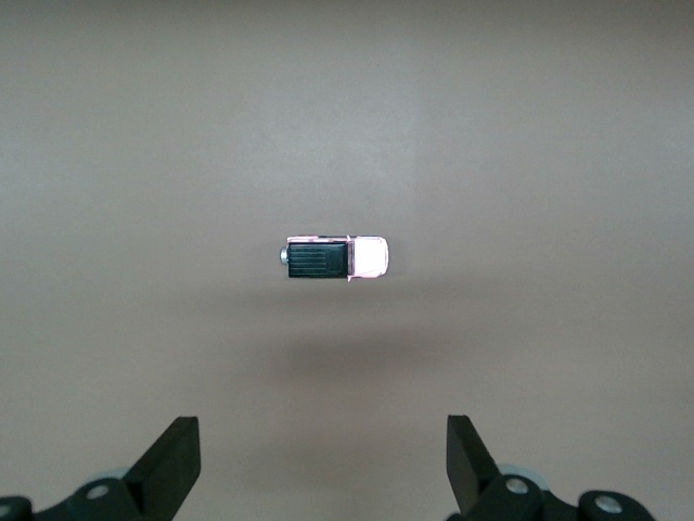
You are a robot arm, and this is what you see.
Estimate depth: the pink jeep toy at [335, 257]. 49.8 centimeters
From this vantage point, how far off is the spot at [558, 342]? 56.1 centimeters
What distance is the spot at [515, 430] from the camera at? 57.6 centimeters
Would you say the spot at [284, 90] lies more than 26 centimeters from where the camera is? Yes
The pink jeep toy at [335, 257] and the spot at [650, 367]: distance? 45.4 centimeters
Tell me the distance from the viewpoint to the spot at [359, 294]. 55.4 centimeters
